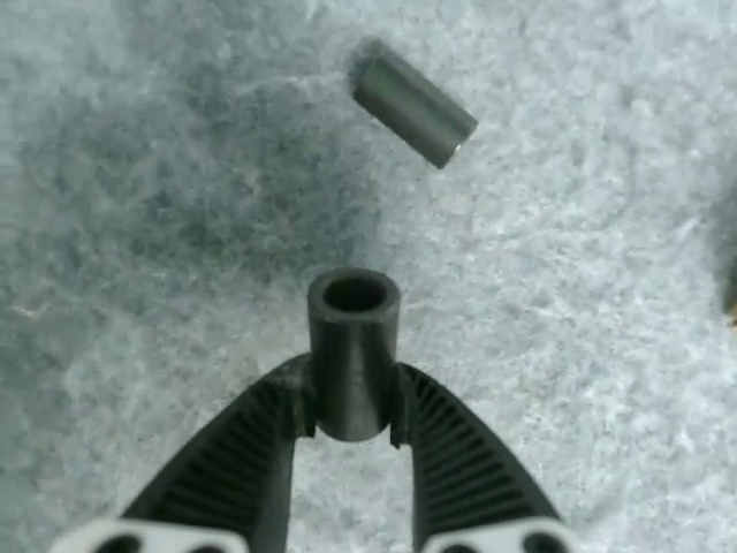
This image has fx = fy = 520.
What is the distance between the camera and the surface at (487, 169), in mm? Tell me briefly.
About 163 millimeters.
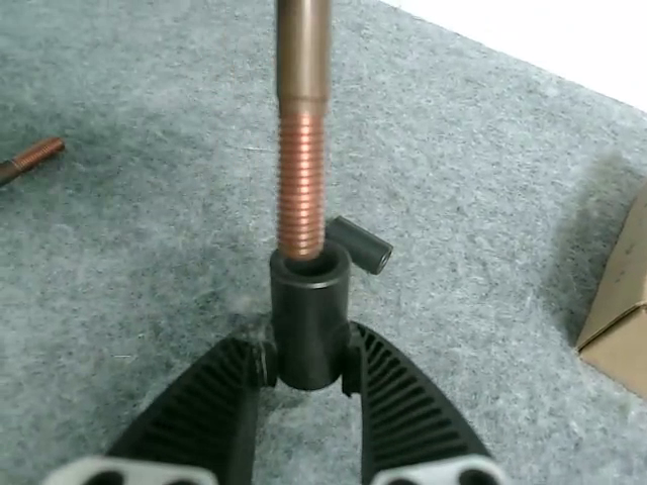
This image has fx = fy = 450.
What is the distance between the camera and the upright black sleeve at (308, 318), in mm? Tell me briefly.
About 104 millimeters.
